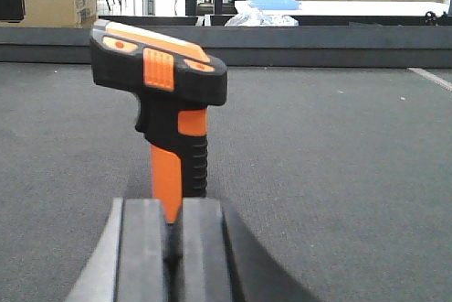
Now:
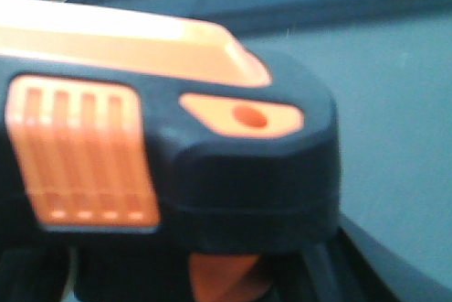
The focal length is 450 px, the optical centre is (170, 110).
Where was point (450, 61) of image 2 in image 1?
[371, 98]
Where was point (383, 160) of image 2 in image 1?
[303, 142]
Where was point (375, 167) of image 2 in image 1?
[296, 145]
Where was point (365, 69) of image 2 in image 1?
[312, 96]
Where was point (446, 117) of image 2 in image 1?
[351, 126]
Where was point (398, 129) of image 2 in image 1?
[319, 129]
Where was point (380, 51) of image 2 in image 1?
[327, 87]
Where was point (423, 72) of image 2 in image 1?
[350, 102]
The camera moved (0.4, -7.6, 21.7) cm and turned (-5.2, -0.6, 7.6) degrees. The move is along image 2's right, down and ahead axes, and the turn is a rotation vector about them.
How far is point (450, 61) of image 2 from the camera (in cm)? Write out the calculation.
Same point in image 1: (371, 98)
Lens distortion: small
Corrected for the turn = (371, 98) rotated by (5.2, 0.6, -7.6) degrees = (372, 30)
Shift in x = 372 − 450 = -78 px
Pixels from centre = 372 − 170 = 202 px
Depth = (focal length × move right − pixels from centre × move ahead) / shift = (450 × 0.4 − 202 × 21.7) / (-78) = (180 − 4383.4) / (-78) = -4203.4 / (-78) = 53.9 cm
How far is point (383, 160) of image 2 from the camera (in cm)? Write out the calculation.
Same point in image 1: (303, 142)
Lens distortion: small
Corrected for the turn = (303, 142) rotated by (5.2, 0.6, -7.6) degrees = (308, 83)
Shift in y = 83 − 160 = -77 px
Pixels from centre = 83 − 110 = -27 px
Depth = (focal length × move down − pixels from centre × move ahead) / shift = (450 × (-7.6) − (-27) × 21.7) / (-77) = (-3420 − (-585.9)) / (-77) = -2834.1 / (-77) = 36.8 cm
